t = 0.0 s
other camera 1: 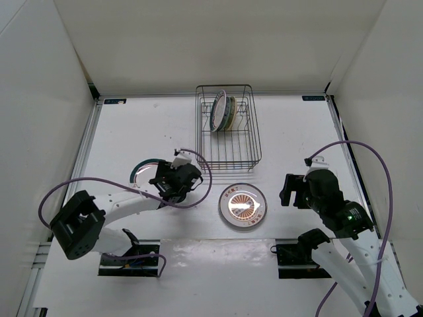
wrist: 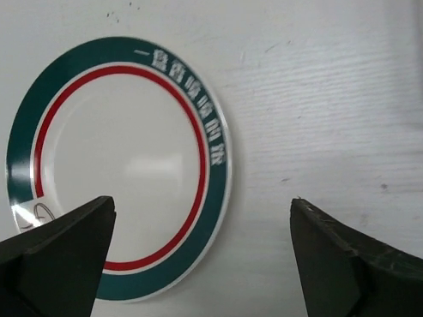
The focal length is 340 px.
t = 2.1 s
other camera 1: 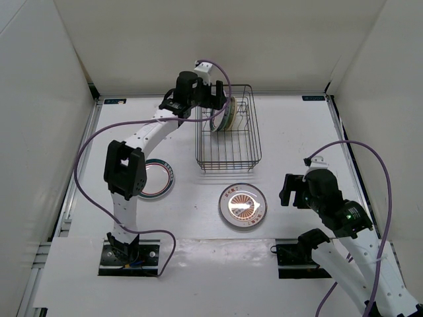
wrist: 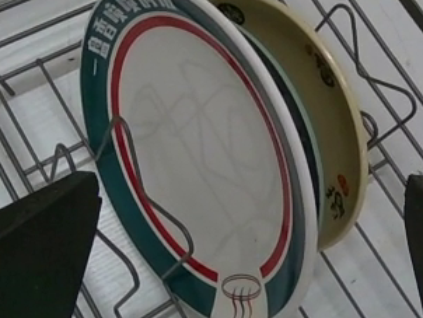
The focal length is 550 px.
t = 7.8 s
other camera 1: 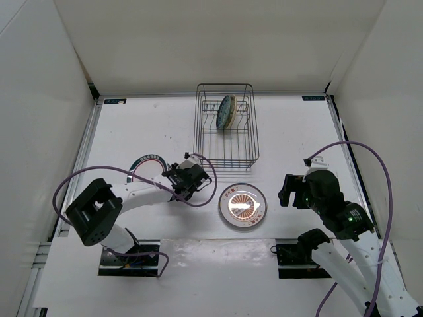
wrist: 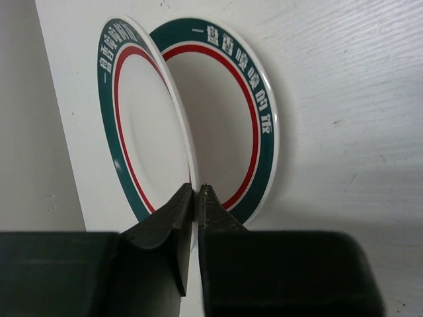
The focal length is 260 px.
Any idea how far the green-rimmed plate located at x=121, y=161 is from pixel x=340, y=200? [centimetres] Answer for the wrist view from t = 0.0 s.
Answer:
about 14.8 cm
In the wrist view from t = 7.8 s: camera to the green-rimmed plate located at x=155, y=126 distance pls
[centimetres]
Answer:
about 21.8 cm
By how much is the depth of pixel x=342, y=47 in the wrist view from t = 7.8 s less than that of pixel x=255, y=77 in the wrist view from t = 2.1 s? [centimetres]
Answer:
6.1 cm
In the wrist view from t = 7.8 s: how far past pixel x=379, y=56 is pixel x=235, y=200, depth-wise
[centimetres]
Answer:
about 6.4 cm
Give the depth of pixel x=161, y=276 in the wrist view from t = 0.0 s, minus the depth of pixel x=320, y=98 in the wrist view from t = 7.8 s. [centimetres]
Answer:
5.6 cm
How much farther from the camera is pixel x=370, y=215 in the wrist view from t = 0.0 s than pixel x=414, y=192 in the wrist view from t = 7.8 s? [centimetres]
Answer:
5.2 cm
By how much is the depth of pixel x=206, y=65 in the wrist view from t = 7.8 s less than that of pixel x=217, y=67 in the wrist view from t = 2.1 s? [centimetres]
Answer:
4.9 cm
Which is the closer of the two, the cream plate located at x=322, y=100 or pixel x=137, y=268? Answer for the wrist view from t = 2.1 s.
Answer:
the cream plate located at x=322, y=100
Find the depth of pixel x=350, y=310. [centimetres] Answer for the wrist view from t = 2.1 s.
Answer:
about 35.8 cm
